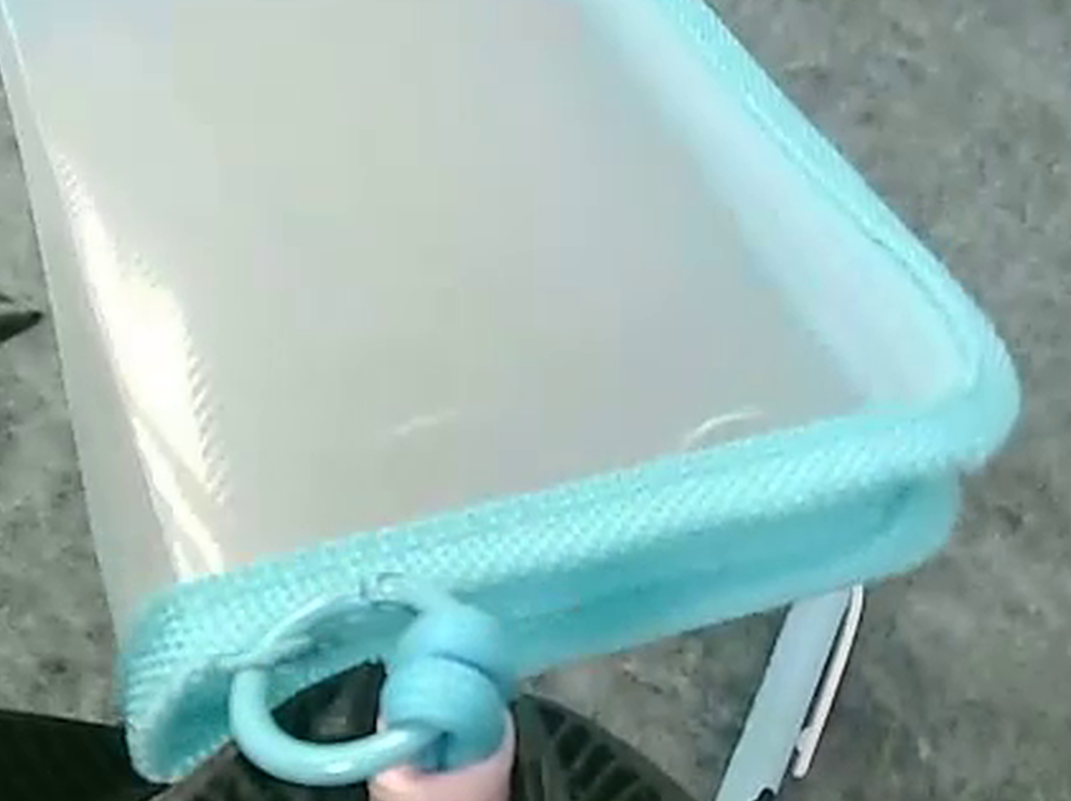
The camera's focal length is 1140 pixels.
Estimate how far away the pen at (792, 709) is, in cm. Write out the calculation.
Real size ≈ 1.5 cm
Edges: (754, 695), (825, 722)
Size in pixels = √((825 - 754)² + (722 - 695)²) = 76 px
Depth = focal length · real size / size in pixels = 1140 · 1.5 / 76 = 22.5 cm
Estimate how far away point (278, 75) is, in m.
0.252
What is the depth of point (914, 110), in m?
0.265
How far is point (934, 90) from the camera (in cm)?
26.8
